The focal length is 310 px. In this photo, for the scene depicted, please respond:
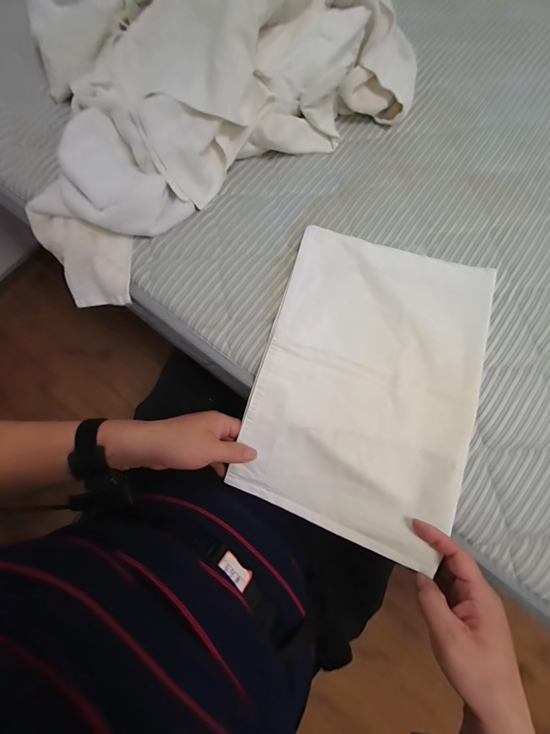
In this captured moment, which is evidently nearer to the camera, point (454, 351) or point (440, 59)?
point (454, 351)

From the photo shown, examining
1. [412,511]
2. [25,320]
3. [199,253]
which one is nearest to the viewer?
[412,511]

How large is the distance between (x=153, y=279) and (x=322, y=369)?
279 mm

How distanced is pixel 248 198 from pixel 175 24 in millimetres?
230

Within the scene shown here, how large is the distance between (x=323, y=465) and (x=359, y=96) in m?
0.593

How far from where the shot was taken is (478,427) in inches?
16.11

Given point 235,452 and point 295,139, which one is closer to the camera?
point 235,452

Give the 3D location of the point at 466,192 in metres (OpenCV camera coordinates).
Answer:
(0.307, -0.279, 0.497)

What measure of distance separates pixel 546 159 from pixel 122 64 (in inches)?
26.84

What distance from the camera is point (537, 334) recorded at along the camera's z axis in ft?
1.399

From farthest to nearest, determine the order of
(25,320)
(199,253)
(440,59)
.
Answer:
1. (25,320)
2. (440,59)
3. (199,253)

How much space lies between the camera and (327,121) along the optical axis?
0.520 metres

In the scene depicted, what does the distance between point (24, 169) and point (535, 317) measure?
32.53 inches

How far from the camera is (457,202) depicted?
0.492 m

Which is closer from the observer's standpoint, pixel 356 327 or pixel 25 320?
pixel 356 327

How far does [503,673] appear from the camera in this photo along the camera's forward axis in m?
0.274

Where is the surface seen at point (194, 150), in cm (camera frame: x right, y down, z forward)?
(-11.7, -31.7, 45.4)

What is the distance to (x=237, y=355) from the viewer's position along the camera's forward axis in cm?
43.2

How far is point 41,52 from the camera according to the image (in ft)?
1.625

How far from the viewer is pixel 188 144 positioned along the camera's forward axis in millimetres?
449

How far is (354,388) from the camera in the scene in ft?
1.370

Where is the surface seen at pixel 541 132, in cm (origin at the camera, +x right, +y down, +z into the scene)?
(46.0, -40.5, 53.6)

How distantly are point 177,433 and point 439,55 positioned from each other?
0.860 meters
